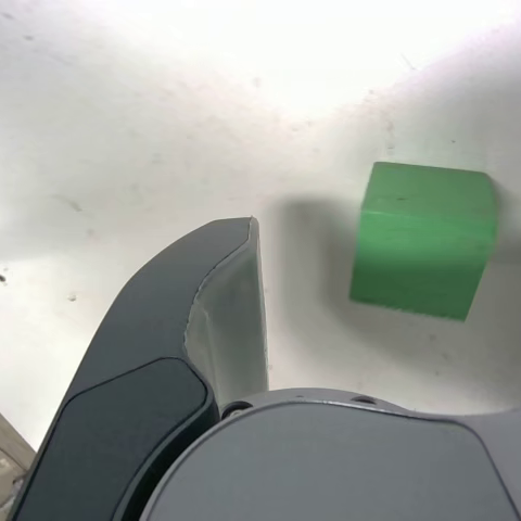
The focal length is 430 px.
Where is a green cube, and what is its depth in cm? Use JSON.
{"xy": [424, 238], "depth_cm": 13.6}
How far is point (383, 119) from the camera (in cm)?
15.5
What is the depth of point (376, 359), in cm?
22.3
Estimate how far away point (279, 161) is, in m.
0.177
